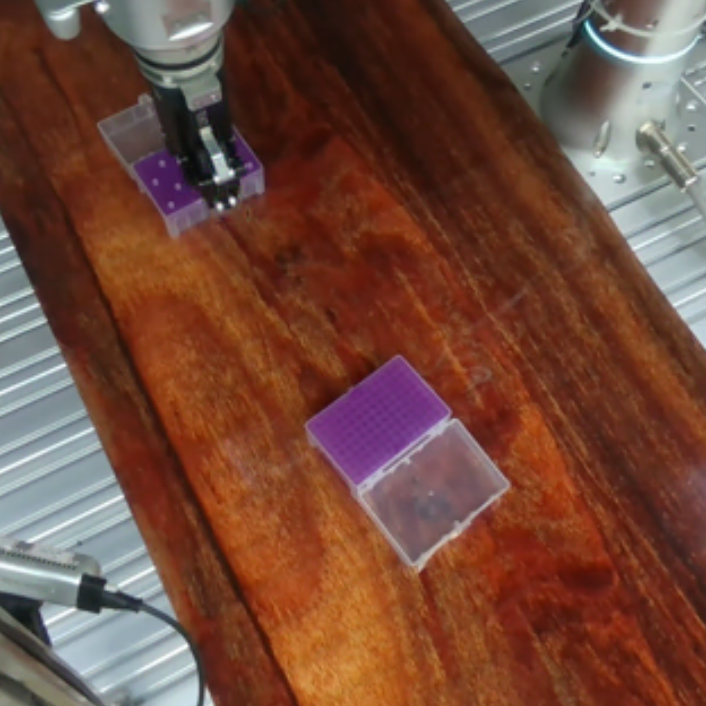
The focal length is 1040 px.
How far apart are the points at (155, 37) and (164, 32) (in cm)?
0.9
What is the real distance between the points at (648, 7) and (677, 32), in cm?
5.1
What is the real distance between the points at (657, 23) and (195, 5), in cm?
51.6
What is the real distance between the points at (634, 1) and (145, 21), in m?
0.52
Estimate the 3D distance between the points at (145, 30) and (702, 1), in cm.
57.3
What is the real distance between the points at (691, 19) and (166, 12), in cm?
56.7
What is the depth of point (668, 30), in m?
1.04
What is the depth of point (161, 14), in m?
0.71
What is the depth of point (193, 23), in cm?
72.8
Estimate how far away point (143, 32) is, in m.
0.73
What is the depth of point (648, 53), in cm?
106.8
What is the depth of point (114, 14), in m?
0.73
